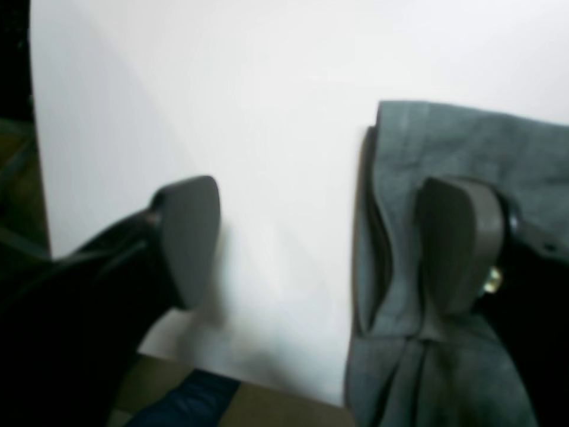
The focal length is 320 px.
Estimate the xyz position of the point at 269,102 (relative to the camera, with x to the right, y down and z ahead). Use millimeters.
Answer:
(-6, -48, 142)

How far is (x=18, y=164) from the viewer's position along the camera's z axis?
1184 millimetres

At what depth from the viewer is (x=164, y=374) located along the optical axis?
3.731ft

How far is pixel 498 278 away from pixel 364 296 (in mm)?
77

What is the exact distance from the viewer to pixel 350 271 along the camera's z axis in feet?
0.48

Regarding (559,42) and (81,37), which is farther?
(81,37)

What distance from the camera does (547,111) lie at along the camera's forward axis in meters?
0.11

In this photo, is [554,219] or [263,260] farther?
[263,260]

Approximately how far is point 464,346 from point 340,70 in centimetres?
12.5

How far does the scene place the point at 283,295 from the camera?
0.16 m

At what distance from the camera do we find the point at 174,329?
0.622ft

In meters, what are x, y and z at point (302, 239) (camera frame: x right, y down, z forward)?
(0.009, 0.012, 0.150)

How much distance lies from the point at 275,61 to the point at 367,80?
40 mm

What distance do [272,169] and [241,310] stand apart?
0.08 meters

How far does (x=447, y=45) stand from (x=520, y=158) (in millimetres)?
50

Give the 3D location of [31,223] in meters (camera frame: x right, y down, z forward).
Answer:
(-0.930, 0.037, 1.307)

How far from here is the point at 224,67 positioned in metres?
0.14

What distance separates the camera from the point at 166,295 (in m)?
0.08

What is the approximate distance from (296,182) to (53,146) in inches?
5.22

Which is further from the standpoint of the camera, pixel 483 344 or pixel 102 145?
pixel 102 145

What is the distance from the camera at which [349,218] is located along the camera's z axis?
140 mm
